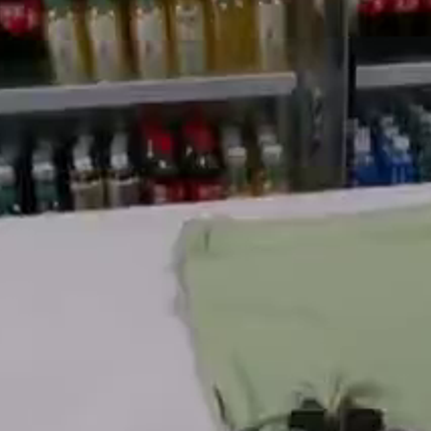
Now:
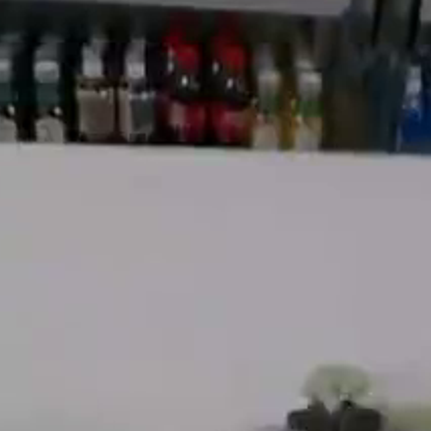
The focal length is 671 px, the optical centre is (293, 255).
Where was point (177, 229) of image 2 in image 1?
[144, 260]
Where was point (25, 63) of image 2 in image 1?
[24, 166]
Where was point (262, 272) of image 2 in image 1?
[203, 279]
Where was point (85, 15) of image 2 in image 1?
[74, 121]
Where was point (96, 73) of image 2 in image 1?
[86, 167]
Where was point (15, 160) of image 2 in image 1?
[26, 229]
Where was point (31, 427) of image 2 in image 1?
[51, 380]
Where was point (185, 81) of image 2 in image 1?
[163, 165]
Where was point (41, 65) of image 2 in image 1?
[38, 166]
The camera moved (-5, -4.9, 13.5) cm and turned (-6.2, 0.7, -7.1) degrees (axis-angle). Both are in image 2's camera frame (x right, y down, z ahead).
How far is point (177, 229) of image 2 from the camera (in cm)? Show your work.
Same point in image 1: (144, 260)
Lens distortion: small
Corrected for the turn = (144, 260) rotated by (6.2, -0.7, 7.1) degrees = (139, 168)
Disparity in y = 168 - 229 = -61 px
Pixels from centre = 168 - 255 = -87 px
Depth = (focal length * move down - pixels from centre * move ahead) / disparity = (671 * (-4.9) - (-87) * 13.5) / (-61) = (-3287.9 - (-1174.5)) / (-61) = -2113.4 / (-61) = 34.6 cm
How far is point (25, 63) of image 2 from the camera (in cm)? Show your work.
Same point in image 1: (24, 166)
Lens distortion: small
Corrected for the turn = (24, 166) rotated by (6.2, -0.7, 7.1) degrees = (26, 56)
Disparity in y = 56 - 63 = -7 px, too small to triangulate
Depth: about 109.8 cm
